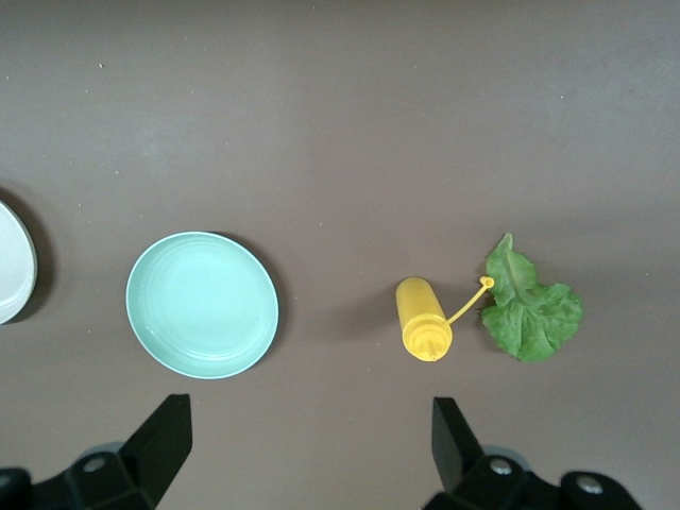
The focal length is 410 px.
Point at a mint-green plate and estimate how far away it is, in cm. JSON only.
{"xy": [202, 303], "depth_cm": 54.2}
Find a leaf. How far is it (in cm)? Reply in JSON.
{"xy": [534, 318], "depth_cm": 51.8}
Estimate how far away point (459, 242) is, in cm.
51.2
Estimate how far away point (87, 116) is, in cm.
50.3
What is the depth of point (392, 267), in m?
0.52
